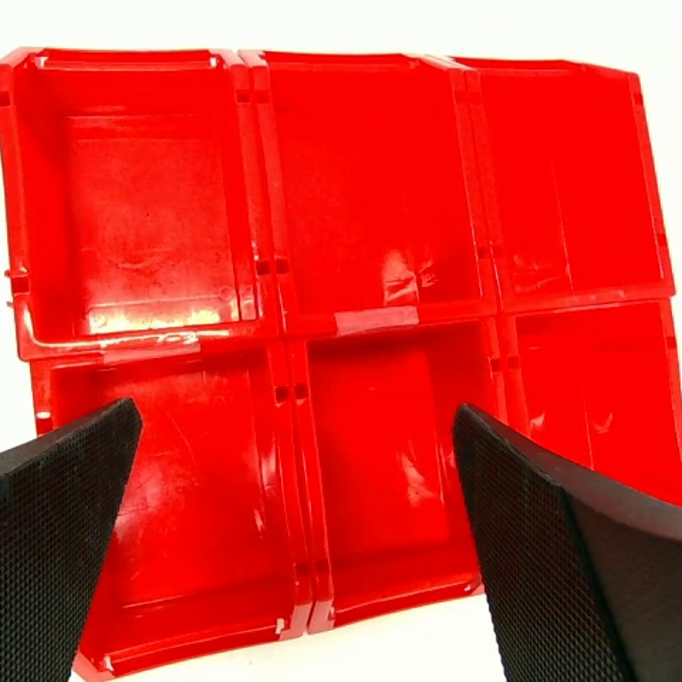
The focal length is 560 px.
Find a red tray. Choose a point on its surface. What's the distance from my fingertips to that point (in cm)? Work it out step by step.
Where the fingertips would meet: pixel (292, 410), depth ≈ 14.9 cm
Red tray: pixel (274, 306), depth ≈ 27.5 cm
Ahead = object depth - fingertip depth = 27.5 - 14.9 = 12.6 cm
Right of the fingertips ≈ -1.4 cm
Down from the fingertips ≈ -3.7 cm
Total distance = sqrt(ahead^2 + right^2 + down^2) = sqrt(12.6^2 + (-1.4)^2 + (-3.7)^2) = 13.2 cm
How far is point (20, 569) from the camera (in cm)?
9.2
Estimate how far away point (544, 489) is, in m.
0.092
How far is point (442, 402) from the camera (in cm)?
36.1
